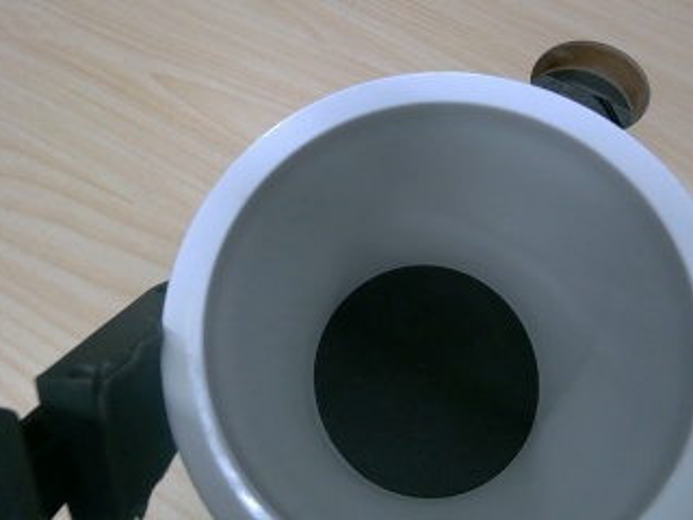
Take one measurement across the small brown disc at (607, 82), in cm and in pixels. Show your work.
Actual span ≈ 5.0 cm
Edges: (545, 52), (648, 102)
Apparent span = √((648 − 545)² + (102 − 52)²) = 114 px
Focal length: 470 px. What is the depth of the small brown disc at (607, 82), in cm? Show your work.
Distance from the camera = focal length × actual span / apparent span = 470 × 5.0 / 114 = 20.6 cm
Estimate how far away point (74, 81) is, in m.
0.211
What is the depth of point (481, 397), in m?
0.137
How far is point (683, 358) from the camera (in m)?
0.071
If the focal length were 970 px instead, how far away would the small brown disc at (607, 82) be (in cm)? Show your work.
Distance from the camera = focal length × actual span / apparent span = 970 × 5.0 / 114 = 42.5 cm
